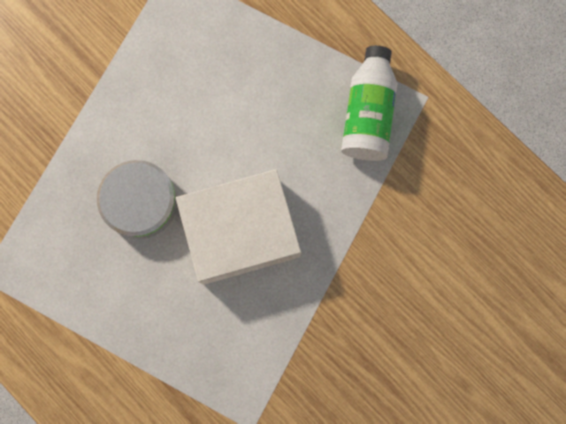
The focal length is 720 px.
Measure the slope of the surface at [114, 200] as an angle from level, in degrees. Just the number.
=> 0
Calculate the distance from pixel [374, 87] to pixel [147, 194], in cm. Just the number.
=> 27.5
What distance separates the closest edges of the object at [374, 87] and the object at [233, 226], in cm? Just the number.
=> 7.6
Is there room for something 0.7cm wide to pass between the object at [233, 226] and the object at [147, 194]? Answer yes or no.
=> no
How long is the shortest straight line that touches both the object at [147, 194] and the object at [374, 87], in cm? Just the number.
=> 19.1
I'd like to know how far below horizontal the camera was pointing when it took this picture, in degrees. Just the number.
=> 81
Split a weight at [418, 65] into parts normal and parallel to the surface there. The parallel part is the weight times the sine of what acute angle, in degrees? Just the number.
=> 0
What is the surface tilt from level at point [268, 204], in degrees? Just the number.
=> 0
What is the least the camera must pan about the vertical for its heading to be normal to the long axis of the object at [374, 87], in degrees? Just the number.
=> 81
